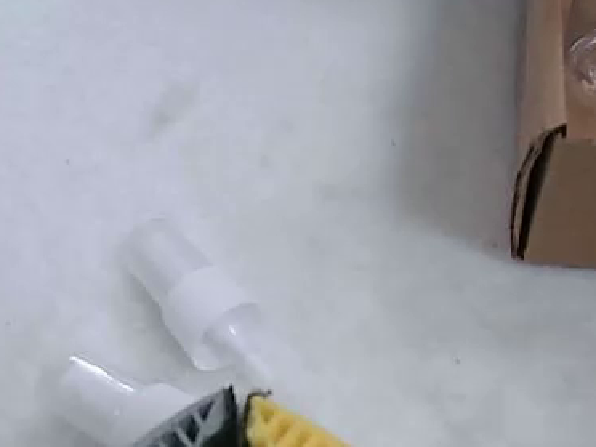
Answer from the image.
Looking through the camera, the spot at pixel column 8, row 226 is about 232 millimeters away.
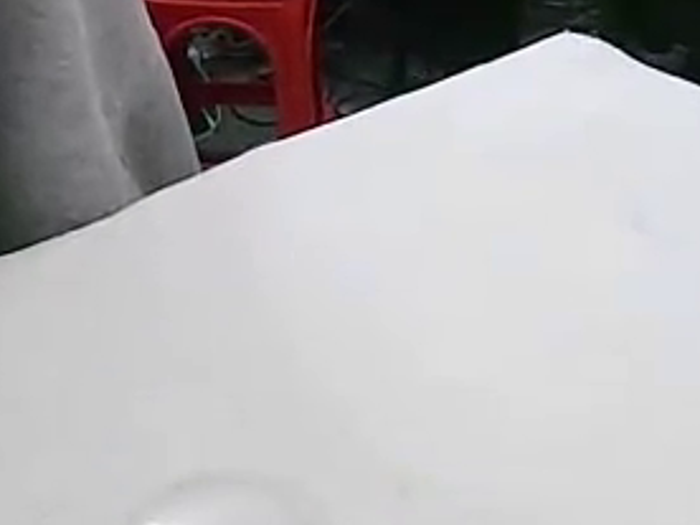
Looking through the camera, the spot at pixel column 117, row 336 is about 472 millimeters away.
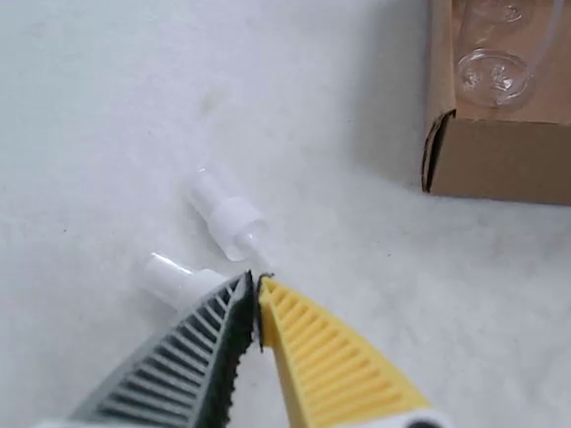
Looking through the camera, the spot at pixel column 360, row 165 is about 211 millimeters away.
